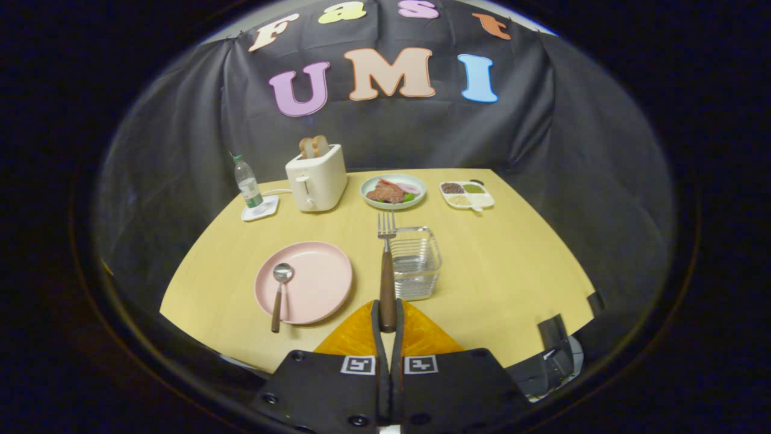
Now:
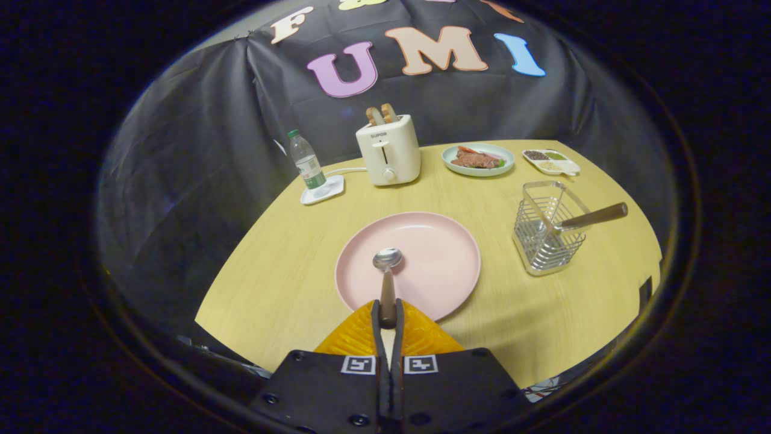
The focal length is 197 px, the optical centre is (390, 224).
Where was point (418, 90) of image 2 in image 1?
[364, 114]
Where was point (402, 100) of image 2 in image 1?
[347, 123]
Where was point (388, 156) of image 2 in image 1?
[309, 188]
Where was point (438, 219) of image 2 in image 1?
[332, 249]
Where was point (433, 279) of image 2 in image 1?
[320, 295]
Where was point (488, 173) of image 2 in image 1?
[393, 207]
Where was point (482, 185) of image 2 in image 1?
[386, 217]
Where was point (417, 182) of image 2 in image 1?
[334, 211]
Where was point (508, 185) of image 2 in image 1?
[409, 218]
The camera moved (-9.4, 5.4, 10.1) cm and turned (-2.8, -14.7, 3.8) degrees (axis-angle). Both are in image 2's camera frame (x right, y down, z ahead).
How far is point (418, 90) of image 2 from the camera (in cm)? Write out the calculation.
In image 1: (364, 114)
Lens distortion: too large to triangulate
Estimated depth ~ 59.2 cm
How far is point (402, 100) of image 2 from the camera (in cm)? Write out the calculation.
In image 1: (347, 123)
Lens distortion: too large to triangulate
Estimated depth ~ 63.8 cm
